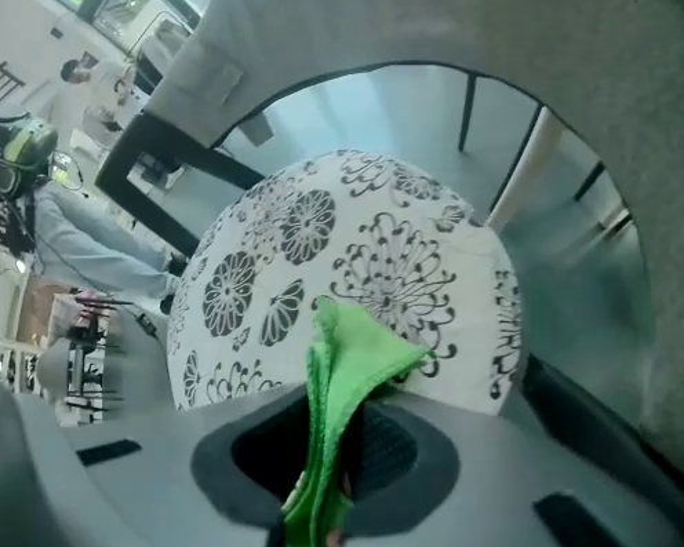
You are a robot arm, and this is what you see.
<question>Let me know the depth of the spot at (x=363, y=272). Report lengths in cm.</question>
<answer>Maybe 18.5 cm.</answer>
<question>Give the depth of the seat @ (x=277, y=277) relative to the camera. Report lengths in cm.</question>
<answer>Approximately 20.9 cm.</answer>
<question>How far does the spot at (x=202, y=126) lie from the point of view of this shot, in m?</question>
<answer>Depth: 0.207 m.</answer>
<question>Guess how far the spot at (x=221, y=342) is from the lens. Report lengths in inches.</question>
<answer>Estimated at 8.2 in.</answer>
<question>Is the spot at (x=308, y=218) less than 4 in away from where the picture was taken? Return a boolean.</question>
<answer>False</answer>
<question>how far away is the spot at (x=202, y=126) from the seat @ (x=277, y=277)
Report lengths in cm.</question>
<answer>That's roughly 23.0 cm.</answer>
